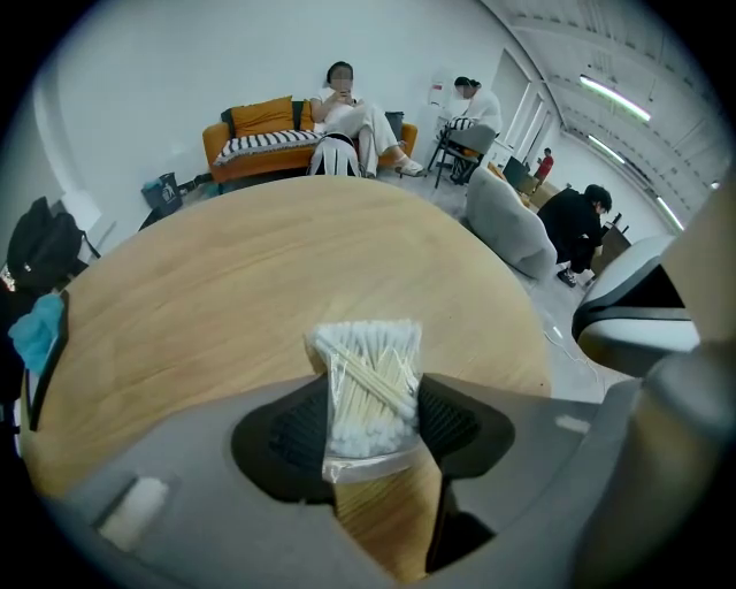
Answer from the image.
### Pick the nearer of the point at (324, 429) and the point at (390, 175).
point at (324, 429)

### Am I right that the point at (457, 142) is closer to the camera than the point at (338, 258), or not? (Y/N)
N

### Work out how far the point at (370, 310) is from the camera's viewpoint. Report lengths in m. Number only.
0.145

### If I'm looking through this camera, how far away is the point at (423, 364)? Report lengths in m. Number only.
0.123

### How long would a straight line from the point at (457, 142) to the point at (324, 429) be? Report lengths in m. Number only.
2.335

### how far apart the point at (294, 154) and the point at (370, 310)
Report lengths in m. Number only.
1.440

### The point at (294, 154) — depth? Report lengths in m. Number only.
1.025

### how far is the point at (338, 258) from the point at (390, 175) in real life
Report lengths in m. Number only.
1.935

